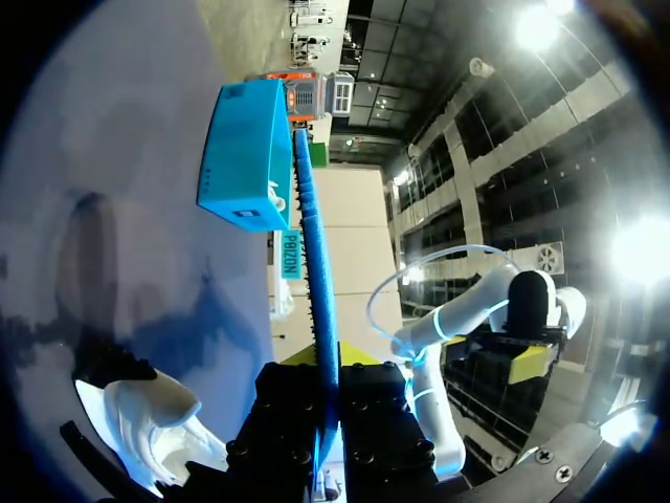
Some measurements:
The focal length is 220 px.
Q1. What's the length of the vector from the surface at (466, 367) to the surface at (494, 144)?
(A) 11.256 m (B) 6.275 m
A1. B

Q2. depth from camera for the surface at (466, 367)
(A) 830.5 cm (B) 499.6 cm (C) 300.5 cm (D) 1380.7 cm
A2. B

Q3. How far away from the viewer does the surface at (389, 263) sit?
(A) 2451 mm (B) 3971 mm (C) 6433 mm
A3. A

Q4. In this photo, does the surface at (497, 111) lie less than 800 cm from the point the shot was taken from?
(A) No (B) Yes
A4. B

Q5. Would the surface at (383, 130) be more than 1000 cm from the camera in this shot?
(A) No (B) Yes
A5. A

